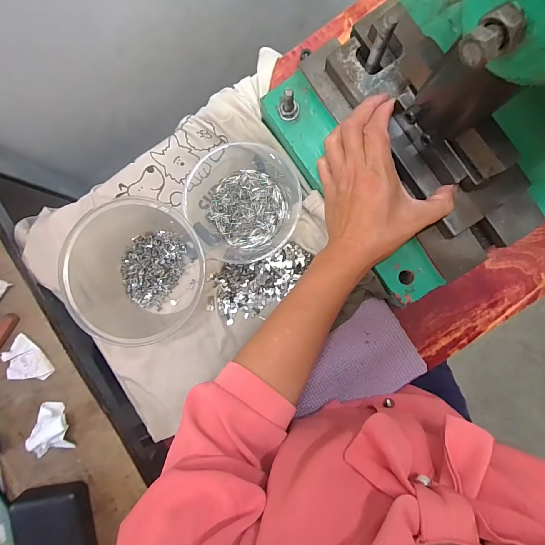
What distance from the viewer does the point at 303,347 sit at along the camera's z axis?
0.286 m

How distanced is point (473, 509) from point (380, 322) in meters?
0.205

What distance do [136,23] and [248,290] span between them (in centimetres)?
35.2

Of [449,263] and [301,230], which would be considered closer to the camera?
[449,263]

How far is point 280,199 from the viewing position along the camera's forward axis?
373 mm

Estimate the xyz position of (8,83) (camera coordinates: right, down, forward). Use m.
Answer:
(-0.318, -0.227, 0.398)

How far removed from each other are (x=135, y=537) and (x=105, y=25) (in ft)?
1.656

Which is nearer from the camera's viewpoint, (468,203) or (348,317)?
(468,203)

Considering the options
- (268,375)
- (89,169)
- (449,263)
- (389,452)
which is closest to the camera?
(389,452)

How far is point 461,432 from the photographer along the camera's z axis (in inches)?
9.54

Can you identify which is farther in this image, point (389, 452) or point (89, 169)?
point (89, 169)

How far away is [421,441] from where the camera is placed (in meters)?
0.256

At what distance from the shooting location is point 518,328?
3.584 feet

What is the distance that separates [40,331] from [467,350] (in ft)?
3.876

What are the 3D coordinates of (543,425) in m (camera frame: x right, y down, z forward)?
(0.893, 0.503, 1.091)

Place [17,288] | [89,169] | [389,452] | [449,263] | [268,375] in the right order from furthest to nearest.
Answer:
[89,169]
[17,288]
[449,263]
[268,375]
[389,452]

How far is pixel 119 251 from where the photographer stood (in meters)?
0.390

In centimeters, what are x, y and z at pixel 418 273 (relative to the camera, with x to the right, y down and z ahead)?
(14.6, 0.1, 33.1)

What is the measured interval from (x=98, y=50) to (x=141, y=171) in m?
0.165

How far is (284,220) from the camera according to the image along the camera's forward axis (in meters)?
0.375

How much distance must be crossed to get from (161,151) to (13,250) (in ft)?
0.676

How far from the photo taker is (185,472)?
229 mm

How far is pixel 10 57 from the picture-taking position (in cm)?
37.6
